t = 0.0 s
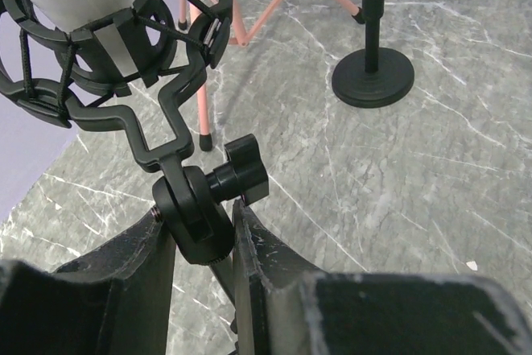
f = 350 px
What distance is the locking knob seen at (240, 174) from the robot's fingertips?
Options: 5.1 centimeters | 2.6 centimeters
5.1 centimeters
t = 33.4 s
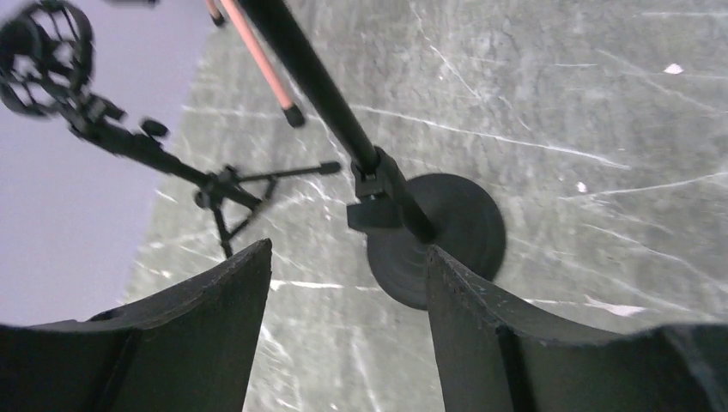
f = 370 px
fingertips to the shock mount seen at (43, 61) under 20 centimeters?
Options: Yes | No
No
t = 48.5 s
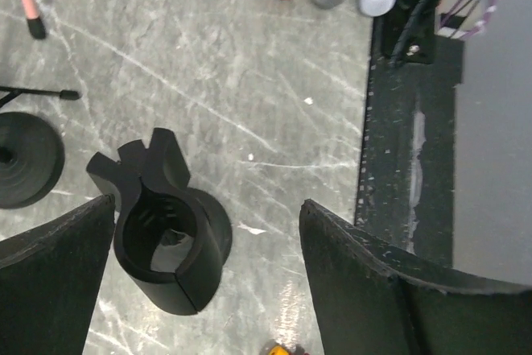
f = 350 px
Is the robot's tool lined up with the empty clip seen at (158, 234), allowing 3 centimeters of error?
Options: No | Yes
No
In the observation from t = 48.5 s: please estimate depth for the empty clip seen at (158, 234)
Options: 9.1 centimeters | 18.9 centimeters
18.9 centimeters
